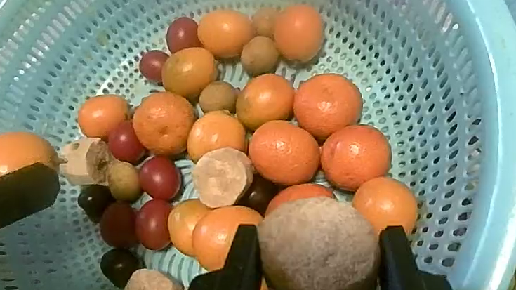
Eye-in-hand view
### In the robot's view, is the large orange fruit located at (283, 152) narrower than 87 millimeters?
Yes.

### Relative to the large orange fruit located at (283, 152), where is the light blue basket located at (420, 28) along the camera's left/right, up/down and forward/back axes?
Right by 74 millimeters / up by 67 millimeters / back by 22 millimeters.

